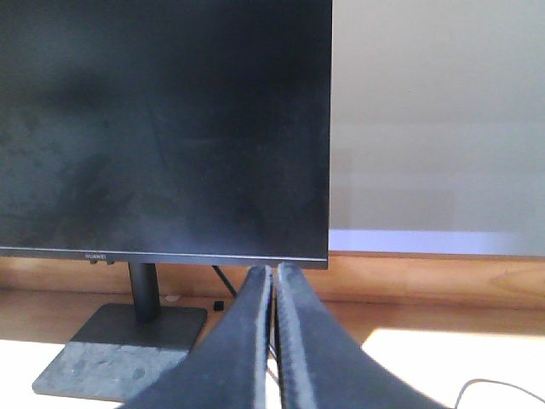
what depth is the point at (489,175) at -> 948 millimetres.
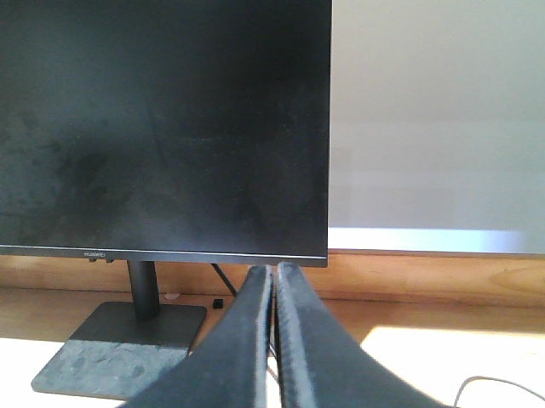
what depth is the point at (105,110) at -> 440 millimetres.
